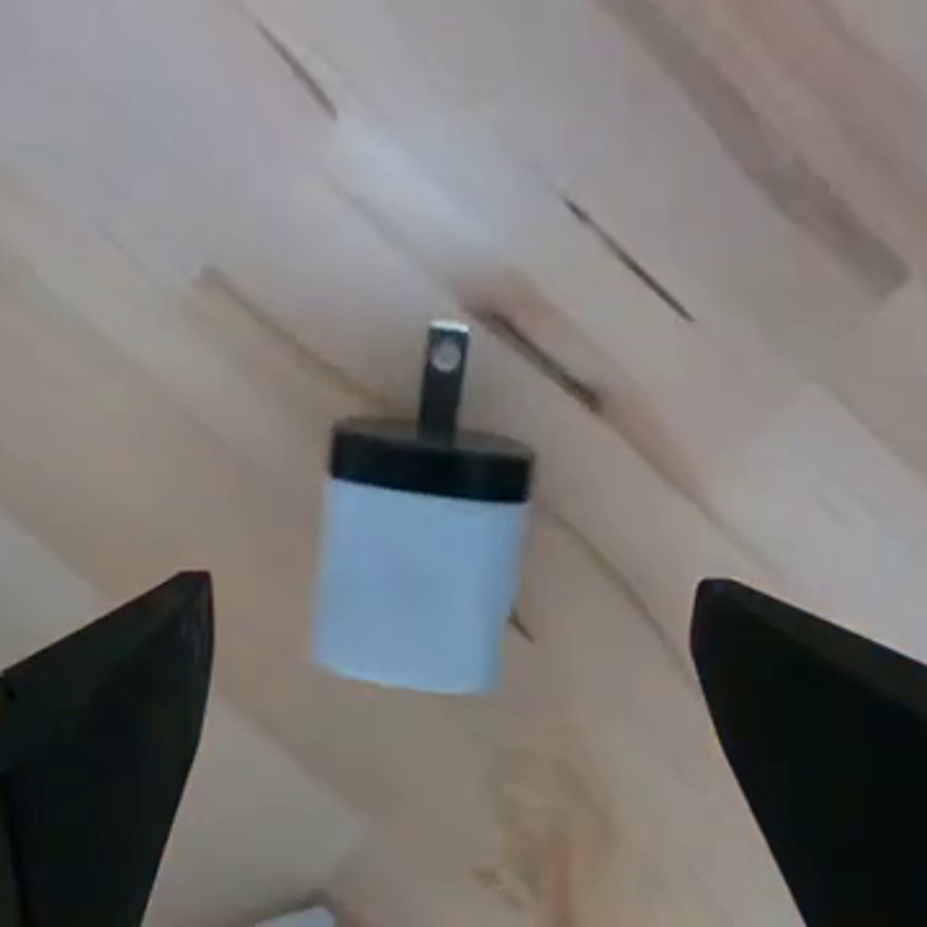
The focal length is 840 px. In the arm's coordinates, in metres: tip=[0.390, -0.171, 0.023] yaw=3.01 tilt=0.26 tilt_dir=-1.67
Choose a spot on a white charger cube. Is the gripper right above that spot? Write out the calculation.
White charger cube: at (426, 493)
Where the gripper would land: (455, 591)
Offset right in the picture ≈ -0.005 m
Offset up in the picture ≈ 0.013 m
Picture right, in the arm's axes = (cos(yaw), sin(yaw)) = (cos(3.01), sin(3.01)) = (-0.991, 0.131)
Picture up, in the arm's axes = (-sin(yaw), cos(yaw)) = (-0.131, -0.991)
Move = offset right · picture right + offset up · picture up = -0.005 · (-0.991, 0.131) + 0.013 · (-0.131, -0.991) = (0.003, -0.014) m
New position = tip + move = (0.390, -0.171) + (0.003, -0.014) = (0.393, -0.185) m
Distance to move = √(0.003² + (-0.014)²) = 0.014 m
Lined up (within 0.02 m)? 0.014 < 0.02, so yes
